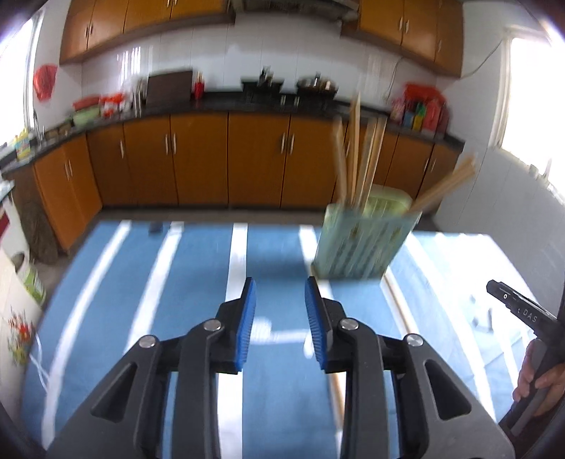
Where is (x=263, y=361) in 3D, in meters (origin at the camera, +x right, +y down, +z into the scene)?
(-0.024, 0.164, 0.235)

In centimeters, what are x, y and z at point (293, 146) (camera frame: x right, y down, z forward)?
(7.5, -53.7, 135.2)

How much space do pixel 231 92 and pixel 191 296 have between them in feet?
5.846

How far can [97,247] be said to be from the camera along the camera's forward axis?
0.335 m

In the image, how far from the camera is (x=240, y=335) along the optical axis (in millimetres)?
73

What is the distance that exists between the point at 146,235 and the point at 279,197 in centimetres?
124.9

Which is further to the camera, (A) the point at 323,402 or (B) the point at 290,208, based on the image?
(B) the point at 290,208

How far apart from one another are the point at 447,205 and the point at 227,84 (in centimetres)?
225.9

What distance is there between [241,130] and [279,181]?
44.8 centimetres

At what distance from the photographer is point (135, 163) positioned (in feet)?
4.130

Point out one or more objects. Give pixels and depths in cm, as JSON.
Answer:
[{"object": "pale green slotted holder", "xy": [363, 240], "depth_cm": 29.7}]

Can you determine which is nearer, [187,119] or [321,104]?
[187,119]

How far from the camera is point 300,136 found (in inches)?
51.67

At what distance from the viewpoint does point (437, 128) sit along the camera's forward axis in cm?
146.5

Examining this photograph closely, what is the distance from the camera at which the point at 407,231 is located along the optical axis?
0.958 feet

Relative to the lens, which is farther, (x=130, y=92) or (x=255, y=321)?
(x=130, y=92)

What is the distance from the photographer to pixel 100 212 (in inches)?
55.54

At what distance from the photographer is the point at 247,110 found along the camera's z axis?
1174 millimetres
